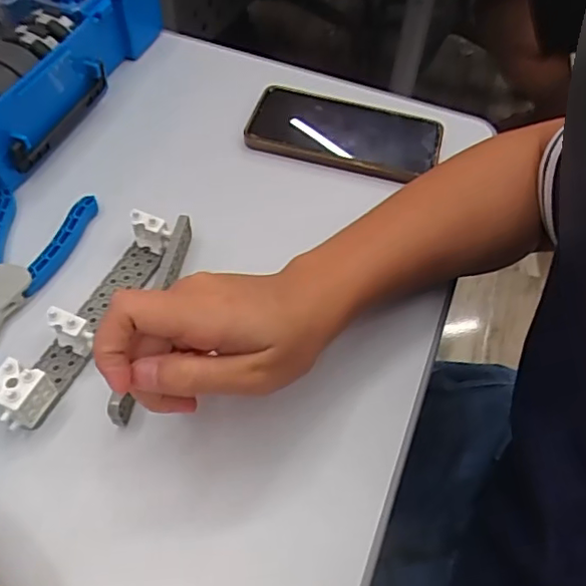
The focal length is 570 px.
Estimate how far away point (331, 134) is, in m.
0.47
